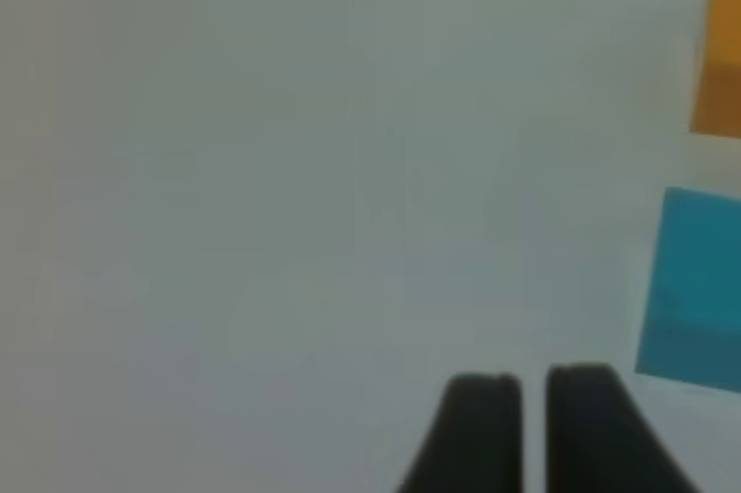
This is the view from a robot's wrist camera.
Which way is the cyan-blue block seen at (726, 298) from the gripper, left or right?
right
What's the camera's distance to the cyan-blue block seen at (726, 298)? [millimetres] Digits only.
350
